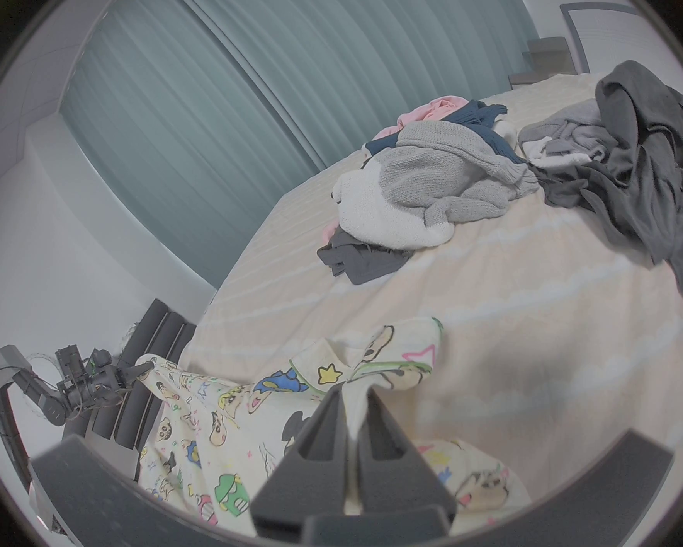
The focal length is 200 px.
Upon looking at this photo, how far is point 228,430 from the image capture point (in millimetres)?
170

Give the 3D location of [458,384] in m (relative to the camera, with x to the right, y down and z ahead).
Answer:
(0.082, 0.077, 0.116)

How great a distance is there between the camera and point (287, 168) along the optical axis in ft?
3.860

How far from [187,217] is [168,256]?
1.552ft

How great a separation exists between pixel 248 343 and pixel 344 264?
0.201 metres

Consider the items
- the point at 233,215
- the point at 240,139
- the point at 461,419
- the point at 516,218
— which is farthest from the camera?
the point at 233,215

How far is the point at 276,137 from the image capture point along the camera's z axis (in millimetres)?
1036

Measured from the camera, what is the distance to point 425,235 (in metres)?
0.204

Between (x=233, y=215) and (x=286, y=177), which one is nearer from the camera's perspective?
(x=286, y=177)

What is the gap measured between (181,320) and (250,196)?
4.176 feet

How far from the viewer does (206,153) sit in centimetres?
107.5

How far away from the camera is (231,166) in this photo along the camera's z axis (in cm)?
116.0

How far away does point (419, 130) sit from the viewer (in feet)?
0.737

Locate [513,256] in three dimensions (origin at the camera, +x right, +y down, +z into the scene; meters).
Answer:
(0.162, -0.017, 0.151)

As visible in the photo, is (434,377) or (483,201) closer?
(434,377)

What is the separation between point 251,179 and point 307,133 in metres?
0.498

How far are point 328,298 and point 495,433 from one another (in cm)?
22.2

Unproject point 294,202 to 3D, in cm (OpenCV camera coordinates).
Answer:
(-19.8, -30.1, 81.9)

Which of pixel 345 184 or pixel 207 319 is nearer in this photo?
pixel 345 184

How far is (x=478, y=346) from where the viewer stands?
0.408ft

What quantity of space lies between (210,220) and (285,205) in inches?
38.67

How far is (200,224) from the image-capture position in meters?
1.465

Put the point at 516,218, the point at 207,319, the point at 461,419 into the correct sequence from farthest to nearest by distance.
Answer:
the point at 207,319 → the point at 516,218 → the point at 461,419
